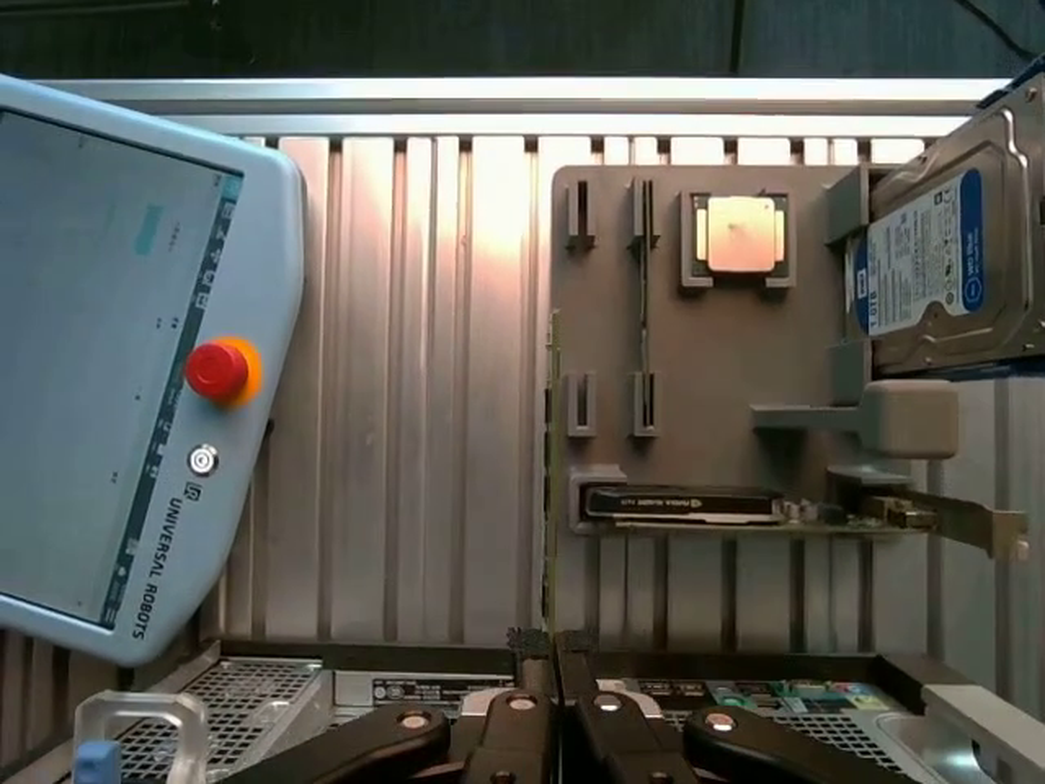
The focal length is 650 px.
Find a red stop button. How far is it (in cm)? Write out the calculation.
Pixel: (216, 368)
Edge pixels: (188, 362), (246, 381)
Apparent span = √((246 − 188)² + (381 − 362)²) = 61 px
Actual span ≈ 3.0 cm
Depth = focal length × actual span / apparent span = 650 × 3.0 / 61 = 32.0 cm
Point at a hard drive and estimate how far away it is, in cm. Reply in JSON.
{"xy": [944, 273], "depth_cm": 27.5}
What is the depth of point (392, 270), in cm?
38.8
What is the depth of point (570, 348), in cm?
37.4
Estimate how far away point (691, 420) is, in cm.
36.9
